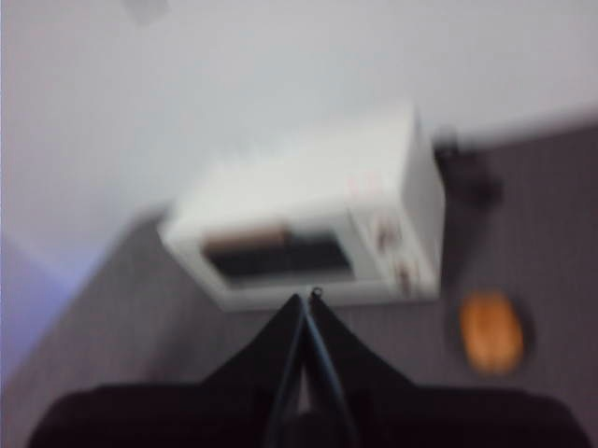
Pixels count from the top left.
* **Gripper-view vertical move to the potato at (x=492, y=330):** Down
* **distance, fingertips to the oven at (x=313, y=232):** 39 cm
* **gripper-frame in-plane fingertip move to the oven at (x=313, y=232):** Right by 1 cm, down by 13 cm
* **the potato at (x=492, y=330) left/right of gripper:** Right
